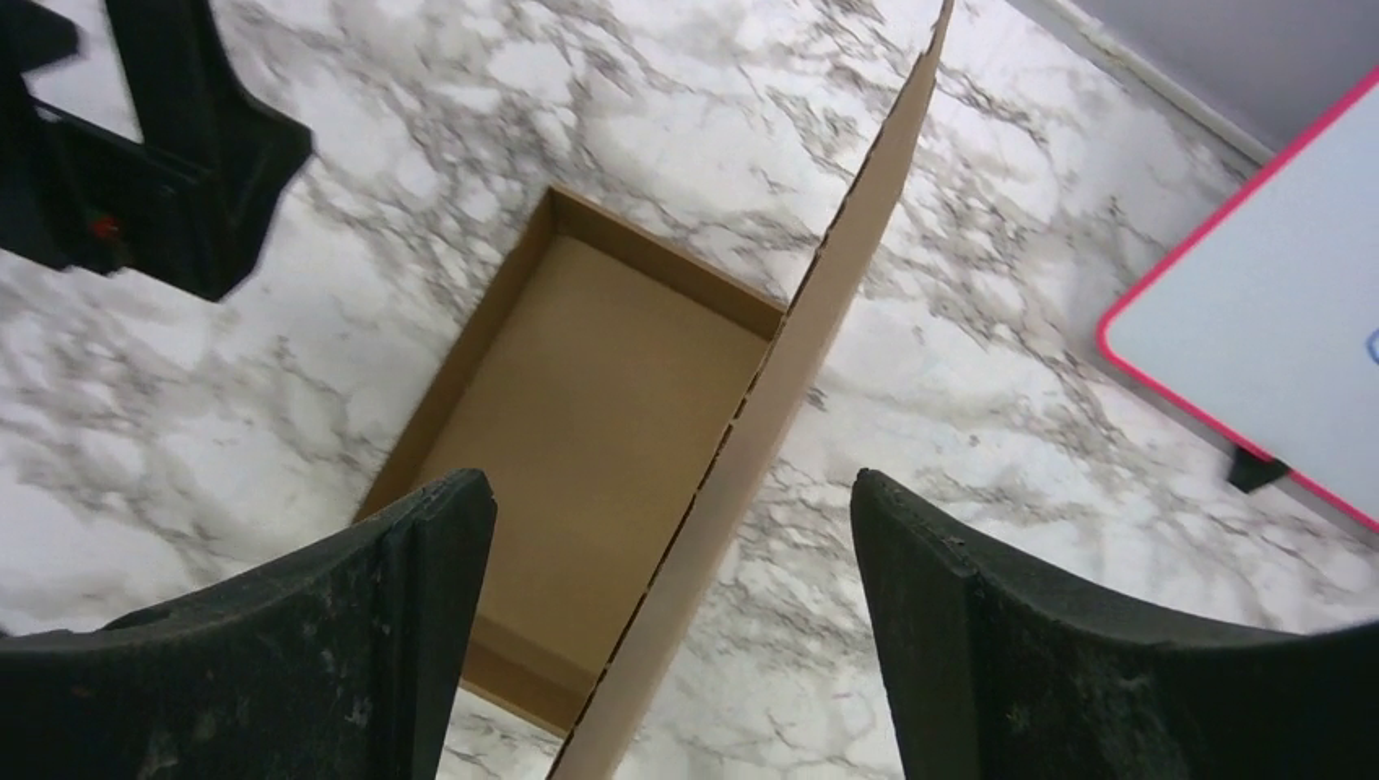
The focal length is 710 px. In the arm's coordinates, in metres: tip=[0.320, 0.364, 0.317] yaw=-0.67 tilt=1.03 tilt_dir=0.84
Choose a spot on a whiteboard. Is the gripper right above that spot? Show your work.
Whiteboard: at (1243, 329)
Spot straight below the gripper: (637, 498)
Error right in the image ~ 0.365 m
Error up in the image ~ 0.100 m
Image right, in the arm's axes = (cos(yaw), sin(yaw)) = (cos(-0.67), sin(-0.67)) = (0.784, -0.621)
Image up, in the arm's axes = (-sin(yaw), cos(yaw)) = (0.621, 0.784)
Move = error right * image right + error up * image up = 0.365 * (0.784, -0.621) + 0.100 * (0.621, 0.784) = (0.348, -0.148) m
New position = tip + move = (0.320, 0.364) + (0.348, -0.148) = (0.668, 0.216) m
Distance to move = sqrt(0.348**2 + (-0.148)**2) = 0.378 m
Lined up (within 0.02 m)? 0.378 >= 0.02, so no
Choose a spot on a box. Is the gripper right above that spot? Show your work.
Box: at (625, 377)
Spot straight below the gripper: (637, 498)
Error right in the image ~ -0.008 m
Error up in the image ~ 0.076 m
Image right, in the arm's axes = (cos(yaw), sin(yaw)) = (cos(-0.67), sin(-0.67)) = (0.784, -0.621)
Image up, in the arm's axes = (-sin(yaw), cos(yaw)) = (0.621, 0.784)
Move = error right * image right + error up * image up = -0.008 * (0.784, -0.621) + 0.076 * (0.621, 0.784) = (0.041, 0.065) m
New position = tip + move = (0.320, 0.364) + (0.041, 0.065) = (0.361, 0.429) m
Distance to move = sqrt(0.041**2 + 0.065**2) = 0.077 m
Lined up (within 0.02 m)? 0.077 >= 0.02, so no
